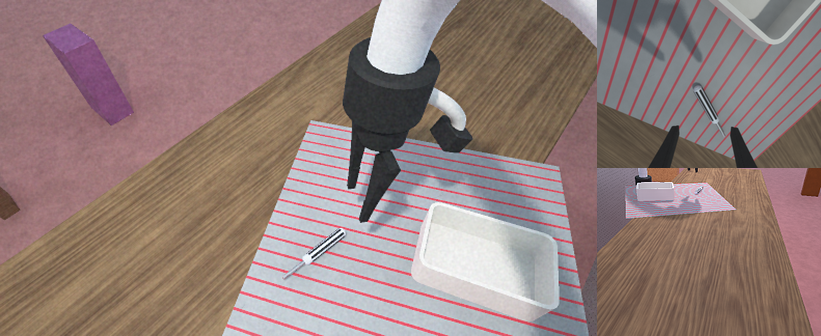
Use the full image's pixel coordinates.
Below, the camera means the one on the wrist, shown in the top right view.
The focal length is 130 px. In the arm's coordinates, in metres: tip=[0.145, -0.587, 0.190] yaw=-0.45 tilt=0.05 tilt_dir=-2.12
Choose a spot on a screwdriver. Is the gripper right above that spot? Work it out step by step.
Screwdriver: pixel (708, 107)
Spot straight below the gripper: (706, 81)
Offset right in the image ≈ 0.003 m
Offset up in the image ≈ -0.039 m
Image right, in the arm's axes = (cos(yaw), sin(yaw)) = (cos(-0.45), sin(-0.45)) = (0.900, -0.435)
Image up, in the arm's axes = (-sin(yaw), cos(yaw)) = (0.435, 0.900)
Move = offset right × image right + offset up × image up = 0.003 × (0.900, -0.435) + (-0.039) × (0.435, 0.900) = (-0.014, -0.036) m
New position = tip + move = (0.145, -0.587) + (-0.014, -0.036) = (0.131, -0.623) m
Length of the move = √((-0.014)² + (-0.036)²) = 0.039 m
Lined up (within 0.02 m)? 0.039 ≥ 0.02, so no
